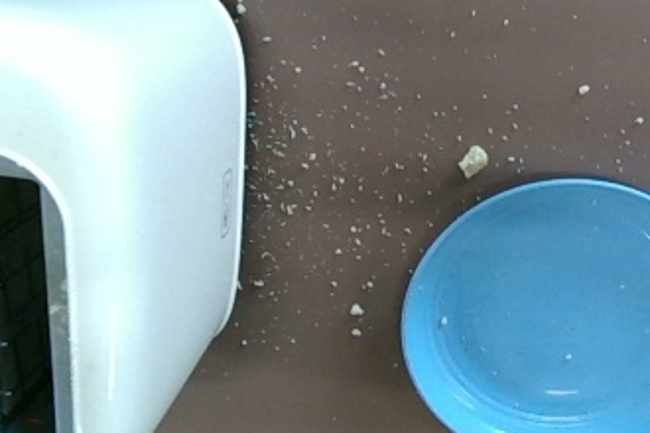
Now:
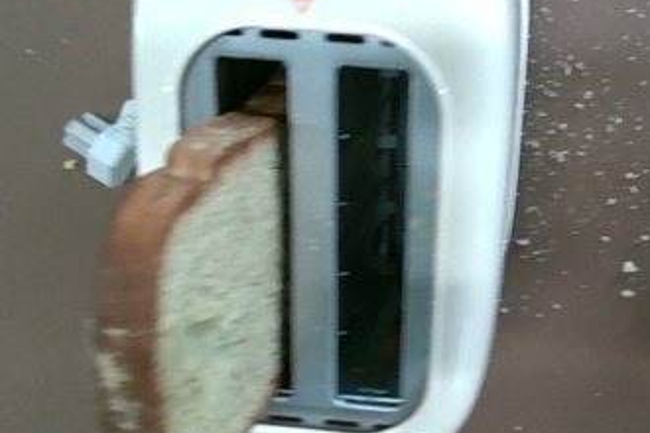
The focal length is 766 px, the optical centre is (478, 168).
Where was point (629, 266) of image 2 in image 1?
[356, 309]
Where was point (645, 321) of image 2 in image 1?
[374, 357]
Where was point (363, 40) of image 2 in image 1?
out of view
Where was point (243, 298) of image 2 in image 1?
out of view
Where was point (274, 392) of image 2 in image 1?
out of view
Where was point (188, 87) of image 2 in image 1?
out of view
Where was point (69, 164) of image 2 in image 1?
out of view
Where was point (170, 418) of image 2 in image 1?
out of view
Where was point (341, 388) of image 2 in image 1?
out of view
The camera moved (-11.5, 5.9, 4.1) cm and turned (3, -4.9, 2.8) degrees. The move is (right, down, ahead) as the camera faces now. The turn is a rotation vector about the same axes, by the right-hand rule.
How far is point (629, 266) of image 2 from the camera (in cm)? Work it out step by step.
In image 1: (356, 309)
Lens distortion: small
With the camera's turn undone = (356, 309) rotated by (-3, 4.9, -2.8) degrees = (429, 354)
Disparity in x = 429 - 629 = -200 px
Pixels from centre = 429 - 478 = -49 px
Depth = (focal length * move right - pixels from centre * move ahead) / disparity = (766 * (-11.5) - (-49) * 4.1) / (-200) = (-8809 - (-200.9)) / (-200) = -8608.1 / (-200) = 43.0 cm
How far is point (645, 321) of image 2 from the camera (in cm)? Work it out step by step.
In image 1: (374, 357)
Lens distortion: small
With the camera's turn undone = (374, 357) rotated by (-3, 4.9, -2.8) degrees = (449, 402)
Disparity in x = 449 - 645 = -196 px
Pixels from centre = 449 - 478 = -29 px
Depth = (focal length * move right - pixels from centre * move ahead) / disparity = (766 * (-11.5) - (-29) * 4.1) / (-196) = (-8809 - (-118.9)) / (-196) = -8690.1 / (-196) = 44.3 cm
